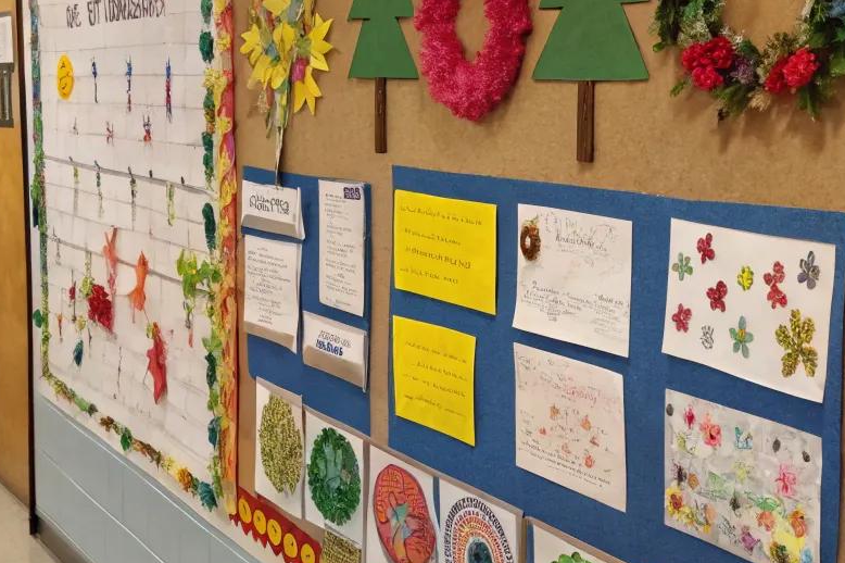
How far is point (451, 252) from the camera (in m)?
1.85
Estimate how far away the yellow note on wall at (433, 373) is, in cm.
190.4
